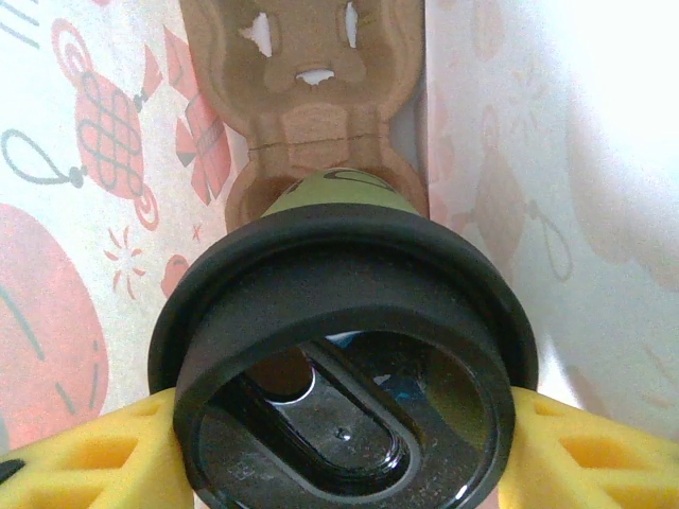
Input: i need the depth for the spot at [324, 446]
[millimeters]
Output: 87 millimetres.
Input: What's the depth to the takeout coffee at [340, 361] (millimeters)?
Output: 76 millimetres.
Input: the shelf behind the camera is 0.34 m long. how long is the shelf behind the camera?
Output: the shelf is 0.34 m long.
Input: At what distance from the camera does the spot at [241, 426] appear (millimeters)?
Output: 77 millimetres.
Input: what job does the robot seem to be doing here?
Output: it seems to be moving a lidded cup into or out of a brown cardboard cup carrier.
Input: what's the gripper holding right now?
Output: it's gripping a cup with a black lid between its yellow fingers.
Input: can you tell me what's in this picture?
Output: yellow gripper fingers are around a black-lidded cup with a bit of green showing, with a brown molded cardboard carrier behind it and a pale surface with reddish cartoon drawings around it.
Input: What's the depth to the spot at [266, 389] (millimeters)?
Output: 81 millimetres.
